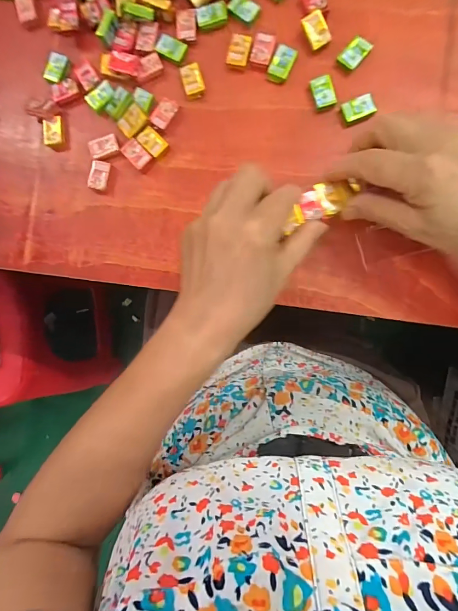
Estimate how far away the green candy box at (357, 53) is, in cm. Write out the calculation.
Edge pixels: (366, 39), (342, 67)
Real size ~ 3.1 cm
Size in the image = sqrt((366 - 342)**2 + (67 - 39)**2) = 37 px
Focal length ~ 360 px
Depth = focal length * real size / size in the image = 360 * 3.1 / 37 = 30.2 cm
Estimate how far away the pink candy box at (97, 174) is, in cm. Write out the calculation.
Edge pixels: (102, 160), (95, 191)
Real size ~ 2.8 cm
Size in the image = sqrt((102 - 95)**2 + (191 - 160)**2) = 32 px
Depth = focal length * real size / size in the image = 360 * 2.8 / 32 = 31.5 cm
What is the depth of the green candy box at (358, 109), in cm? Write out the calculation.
Edge pixels: (341, 116), (374, 102)
Real size ~ 3.0 cm
Size in the image = sqrt((374 - 341)**2 + (116 - 102)**2) = 36 px
Depth = focal length * real size / size in the image = 360 * 3.0 / 36 = 30.0 cm
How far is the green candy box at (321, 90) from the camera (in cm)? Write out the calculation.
Edge pixels: (318, 76), (328, 108)
Real size ~ 2.8 cm
Size in the image = sqrt((328 - 318)**2 + (108 - 76)**2) = 34 px
Depth = focal length * real size / size in the image = 360 * 2.8 / 34 = 29.6 cm
